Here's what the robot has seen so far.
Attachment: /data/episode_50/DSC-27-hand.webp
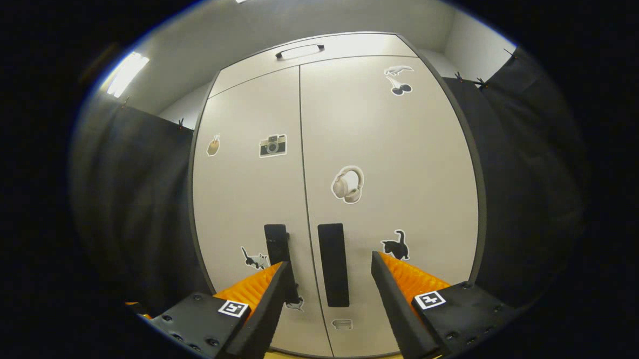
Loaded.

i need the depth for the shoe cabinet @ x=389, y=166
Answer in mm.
219 mm.
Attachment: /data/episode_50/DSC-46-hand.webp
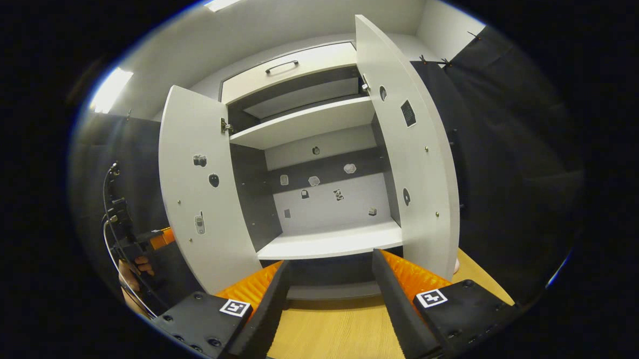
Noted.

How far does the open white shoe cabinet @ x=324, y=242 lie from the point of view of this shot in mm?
558 mm.
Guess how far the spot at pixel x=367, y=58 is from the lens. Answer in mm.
294 mm.
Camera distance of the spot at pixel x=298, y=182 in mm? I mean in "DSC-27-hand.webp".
244 mm.
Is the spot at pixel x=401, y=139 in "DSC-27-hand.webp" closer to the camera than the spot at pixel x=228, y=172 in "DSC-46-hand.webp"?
Yes.
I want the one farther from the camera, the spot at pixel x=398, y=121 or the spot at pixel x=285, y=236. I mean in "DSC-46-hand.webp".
The spot at pixel x=285, y=236.
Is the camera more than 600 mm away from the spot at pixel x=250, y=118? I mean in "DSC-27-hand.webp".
No.
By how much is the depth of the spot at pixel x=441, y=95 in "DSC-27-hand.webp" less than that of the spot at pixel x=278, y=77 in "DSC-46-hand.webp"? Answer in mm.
231 mm.
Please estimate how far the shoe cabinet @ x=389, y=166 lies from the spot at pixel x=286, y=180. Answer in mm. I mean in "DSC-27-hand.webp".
147 mm.
